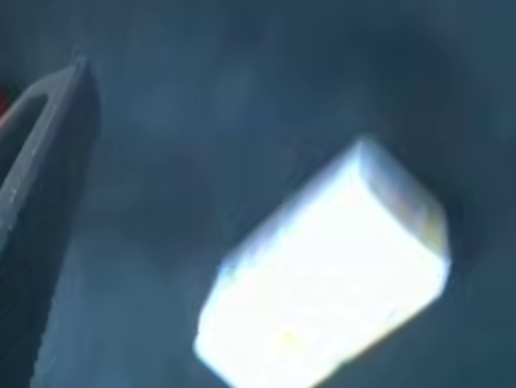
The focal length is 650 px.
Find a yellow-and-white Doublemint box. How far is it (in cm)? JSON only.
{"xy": [337, 269], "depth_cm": 19.8}
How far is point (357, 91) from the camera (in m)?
0.219
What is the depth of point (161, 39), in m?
0.223
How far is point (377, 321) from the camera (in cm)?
20.2
